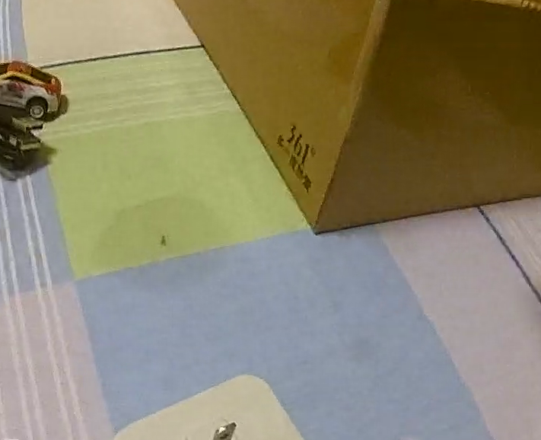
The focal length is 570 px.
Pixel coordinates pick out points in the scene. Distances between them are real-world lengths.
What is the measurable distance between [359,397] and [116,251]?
125 mm

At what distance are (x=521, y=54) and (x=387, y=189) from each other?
0.306 ft

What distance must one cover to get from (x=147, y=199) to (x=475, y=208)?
186 mm

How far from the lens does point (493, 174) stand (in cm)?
30.1

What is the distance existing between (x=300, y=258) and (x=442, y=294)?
7.3 centimetres

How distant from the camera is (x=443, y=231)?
303mm

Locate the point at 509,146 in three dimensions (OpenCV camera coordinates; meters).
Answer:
(0.127, -0.042, 0.285)

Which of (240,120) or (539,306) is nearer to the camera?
(539,306)

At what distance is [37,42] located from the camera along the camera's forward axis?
0.36 meters

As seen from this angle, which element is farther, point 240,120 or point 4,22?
point 4,22

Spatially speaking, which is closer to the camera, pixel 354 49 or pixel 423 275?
pixel 354 49

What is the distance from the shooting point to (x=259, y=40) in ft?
0.96

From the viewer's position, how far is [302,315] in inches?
9.73

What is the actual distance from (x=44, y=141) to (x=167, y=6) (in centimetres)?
18.1

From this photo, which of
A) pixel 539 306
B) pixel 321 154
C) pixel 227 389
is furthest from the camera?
pixel 539 306

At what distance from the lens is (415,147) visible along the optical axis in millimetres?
257

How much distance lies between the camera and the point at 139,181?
0.28 metres

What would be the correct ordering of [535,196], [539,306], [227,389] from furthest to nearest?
1. [535,196]
2. [539,306]
3. [227,389]

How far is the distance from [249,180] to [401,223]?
3.28 inches

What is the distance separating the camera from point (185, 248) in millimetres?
260

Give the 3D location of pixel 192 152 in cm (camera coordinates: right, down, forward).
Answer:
(-4.2, -3.7, 30.6)

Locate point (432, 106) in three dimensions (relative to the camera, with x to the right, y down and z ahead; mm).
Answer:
(71, -51, 239)

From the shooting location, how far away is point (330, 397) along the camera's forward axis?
0.22m
